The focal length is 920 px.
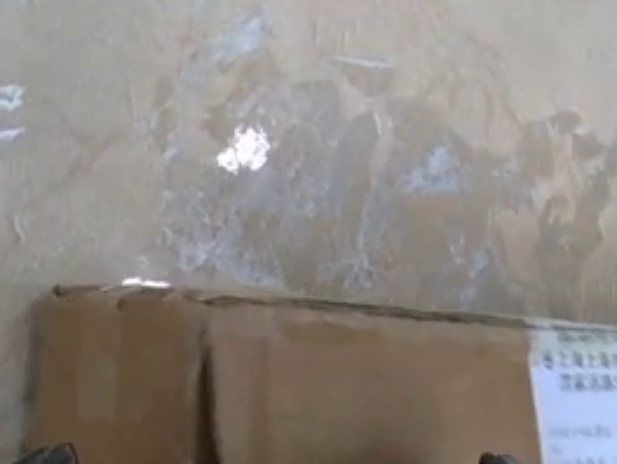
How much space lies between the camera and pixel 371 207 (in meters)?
0.258

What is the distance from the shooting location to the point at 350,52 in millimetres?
257

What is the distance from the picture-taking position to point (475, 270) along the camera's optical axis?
0.280m

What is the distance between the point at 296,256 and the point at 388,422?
3.56 inches

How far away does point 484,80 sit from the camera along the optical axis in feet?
0.935

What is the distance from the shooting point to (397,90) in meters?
0.265

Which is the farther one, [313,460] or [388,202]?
[388,202]

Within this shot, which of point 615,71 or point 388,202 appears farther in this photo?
point 615,71

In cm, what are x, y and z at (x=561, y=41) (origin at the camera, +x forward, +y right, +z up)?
(30.7, 8.4, 6.3)

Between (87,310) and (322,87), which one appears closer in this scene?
(87,310)

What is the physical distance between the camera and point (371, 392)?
157 millimetres

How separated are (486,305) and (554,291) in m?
0.032

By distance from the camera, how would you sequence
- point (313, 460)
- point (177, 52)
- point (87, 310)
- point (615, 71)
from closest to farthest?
1. point (313, 460)
2. point (87, 310)
3. point (177, 52)
4. point (615, 71)

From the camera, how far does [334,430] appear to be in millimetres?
152

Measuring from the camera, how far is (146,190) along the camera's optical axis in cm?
22.0

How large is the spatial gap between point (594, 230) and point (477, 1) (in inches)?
3.46

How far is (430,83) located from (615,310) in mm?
110

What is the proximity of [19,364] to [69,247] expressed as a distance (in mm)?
28

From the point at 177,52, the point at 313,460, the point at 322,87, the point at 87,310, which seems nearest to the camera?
the point at 313,460

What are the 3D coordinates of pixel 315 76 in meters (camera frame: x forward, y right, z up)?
(0.249, 0.002, 0.041)

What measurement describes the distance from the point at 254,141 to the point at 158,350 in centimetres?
9.6

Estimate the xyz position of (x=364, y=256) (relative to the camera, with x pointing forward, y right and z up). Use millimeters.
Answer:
(256, 16, -7)

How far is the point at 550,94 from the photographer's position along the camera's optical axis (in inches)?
11.89
